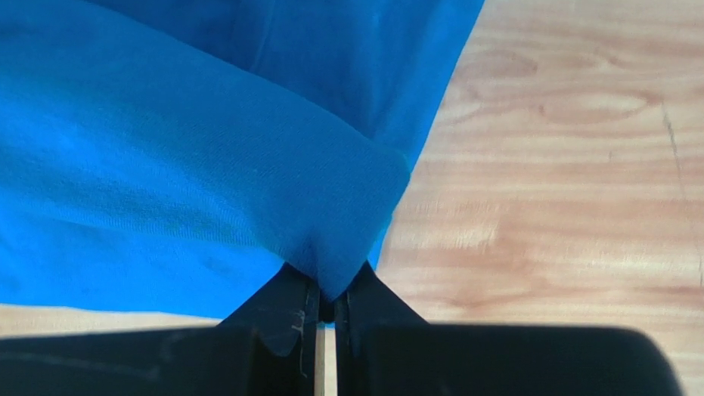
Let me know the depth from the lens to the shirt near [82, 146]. 13.1 cm
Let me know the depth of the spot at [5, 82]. 13.4 cm
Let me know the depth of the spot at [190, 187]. 12.5 cm
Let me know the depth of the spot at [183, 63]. 13.8 cm
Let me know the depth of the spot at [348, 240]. 11.6 cm
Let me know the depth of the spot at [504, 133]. 20.9 cm
